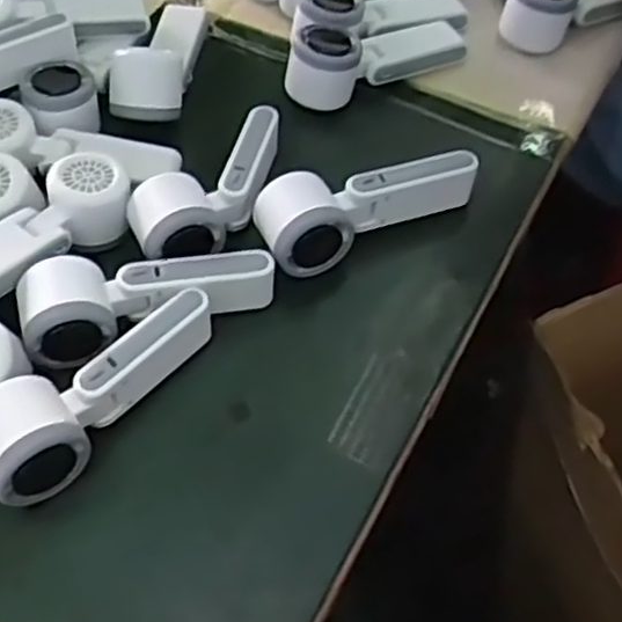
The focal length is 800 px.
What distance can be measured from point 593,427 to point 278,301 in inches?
11.38

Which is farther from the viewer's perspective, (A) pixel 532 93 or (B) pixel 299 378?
(A) pixel 532 93

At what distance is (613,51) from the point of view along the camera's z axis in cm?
71.8

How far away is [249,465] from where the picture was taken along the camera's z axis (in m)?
0.49

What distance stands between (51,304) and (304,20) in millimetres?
344

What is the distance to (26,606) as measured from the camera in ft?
1.45

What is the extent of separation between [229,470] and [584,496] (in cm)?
34.5

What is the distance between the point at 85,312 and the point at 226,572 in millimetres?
182

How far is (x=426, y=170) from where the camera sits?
1.897 feet

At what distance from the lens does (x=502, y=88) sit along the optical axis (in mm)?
751

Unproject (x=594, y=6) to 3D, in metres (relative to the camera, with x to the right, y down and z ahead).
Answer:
(0.250, -0.268, 0.696)

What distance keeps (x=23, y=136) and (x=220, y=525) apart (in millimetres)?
328

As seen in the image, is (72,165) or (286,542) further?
(72,165)

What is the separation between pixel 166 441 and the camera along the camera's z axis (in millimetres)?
497

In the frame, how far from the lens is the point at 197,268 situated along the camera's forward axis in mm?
522

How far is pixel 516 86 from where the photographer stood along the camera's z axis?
738 millimetres

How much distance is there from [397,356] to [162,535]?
0.19 m

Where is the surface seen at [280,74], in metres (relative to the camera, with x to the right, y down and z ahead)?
(-0.026, -0.206, 0.684)

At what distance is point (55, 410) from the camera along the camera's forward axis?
0.47 m

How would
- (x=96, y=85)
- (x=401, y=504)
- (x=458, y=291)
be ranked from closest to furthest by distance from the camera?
(x=458, y=291), (x=96, y=85), (x=401, y=504)

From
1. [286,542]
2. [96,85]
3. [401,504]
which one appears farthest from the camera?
[401,504]

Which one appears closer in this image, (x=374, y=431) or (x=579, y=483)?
(x=374, y=431)

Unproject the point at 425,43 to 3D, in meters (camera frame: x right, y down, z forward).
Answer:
(0.099, -0.230, 0.677)
